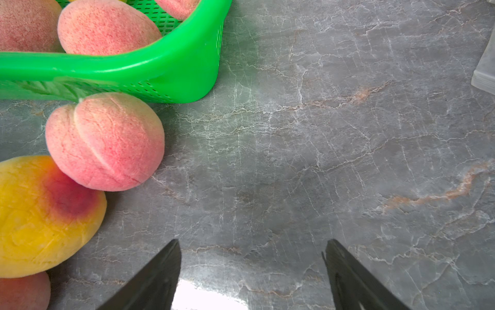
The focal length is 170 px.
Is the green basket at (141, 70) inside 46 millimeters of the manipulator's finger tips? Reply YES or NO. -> NO.
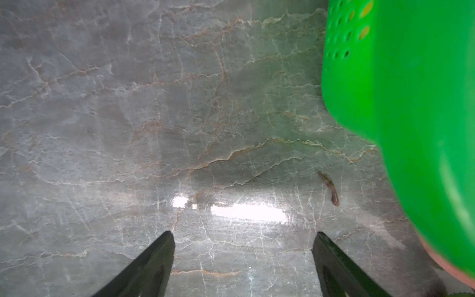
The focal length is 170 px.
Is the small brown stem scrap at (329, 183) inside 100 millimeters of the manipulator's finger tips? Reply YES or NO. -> YES.
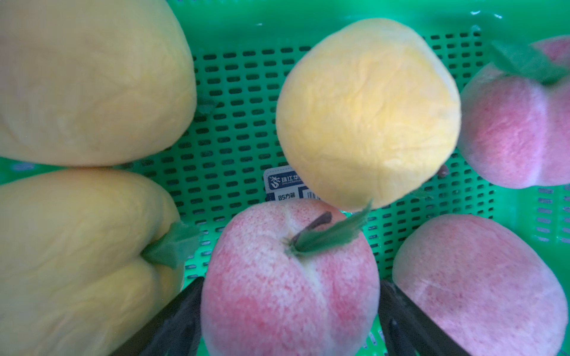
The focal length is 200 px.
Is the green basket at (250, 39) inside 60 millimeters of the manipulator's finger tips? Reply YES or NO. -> NO.
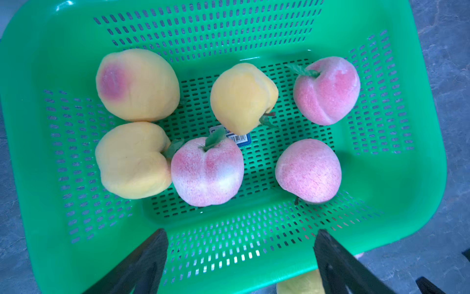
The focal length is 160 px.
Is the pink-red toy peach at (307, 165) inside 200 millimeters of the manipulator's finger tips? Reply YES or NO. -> YES.
